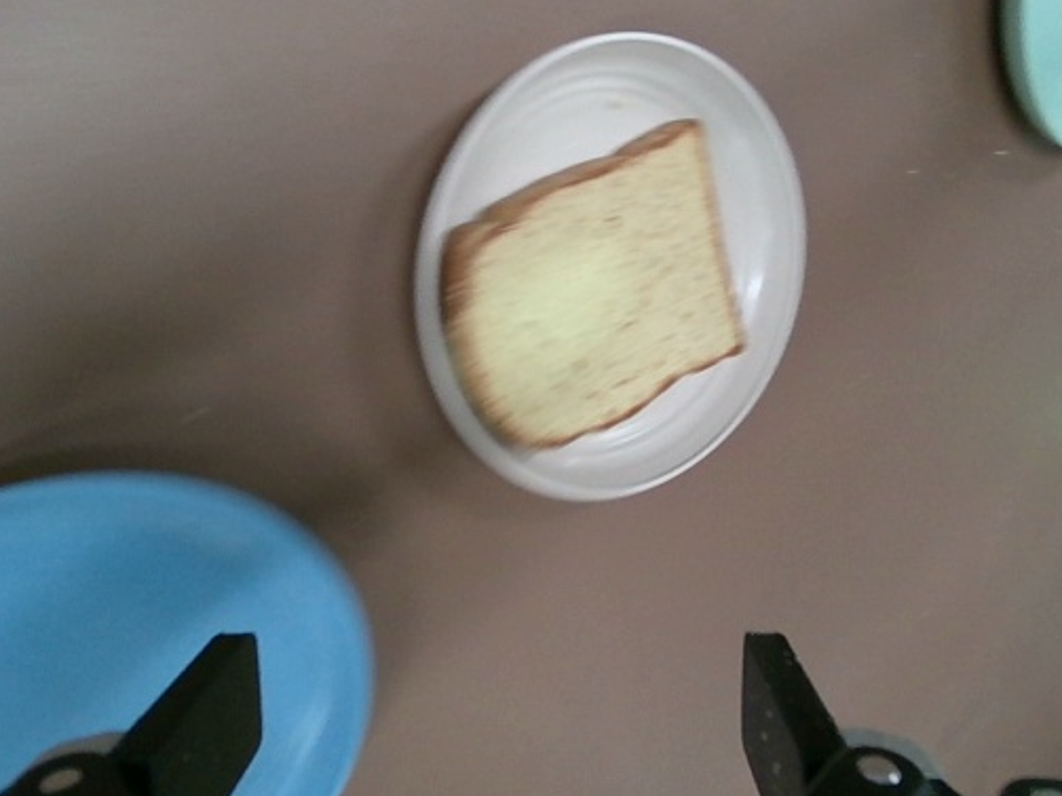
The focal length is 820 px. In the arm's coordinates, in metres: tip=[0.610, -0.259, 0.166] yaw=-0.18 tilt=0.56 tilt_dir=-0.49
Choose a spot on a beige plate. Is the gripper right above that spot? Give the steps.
Beige plate: at (571, 91)
Going straight down, the gripper lands at: (289, 408)
Gap right in the image ≈ 0.126 m
Gap up in the image ≈ 0.115 m
Image right, in the arm's axes = (cos(yaw), sin(yaw)) = (cos(-0.18), sin(-0.18)) = (0.984, -0.179)
Image up, in the arm's axes = (-sin(yaw), cos(yaw)) = (0.179, 0.984)
Move = gap right × image right + gap up × image up = 0.126 × (0.984, -0.179) + 0.115 × (0.179, 0.984) = (0.145, 0.091) m
New position = tip + move = (0.610, -0.259) + (0.145, 0.091) = (0.755, -0.168) m
Length of the move = √(0.145² + 0.091²) = 0.171 m
Lined up (within 0.02 m)? 0.171 ≥ 0.02, so no
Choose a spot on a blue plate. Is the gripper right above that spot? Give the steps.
Blue plate: at (62, 628)
Going straight down, the gripper lands at: (289, 408)
Gap right in the image ≈ -0.085 m
Gap up in the image ≈ -0.060 m
Image right, in the arm's axes = (cos(yaw), sin(yaw)) = (cos(-0.18), sin(-0.18)) = (0.984, -0.179)
Image up, in the arm's axes = (-sin(yaw), cos(yaw)) = (0.179, 0.984)
Move = gap right × image right + gap up × image up = -0.085 × (0.984, -0.179) + (-0.060) × (0.179, 0.984) = (-0.094, -0.044) m
New position = tip + move = (0.610, -0.259) + (-0.094, -0.044) = (0.516, -0.303) m
Length of the move = √((-0.094)² + (-0.044)²) = 0.104 m
Lined up (within 0.02 m)? 0.104 ≥ 0.02, so no
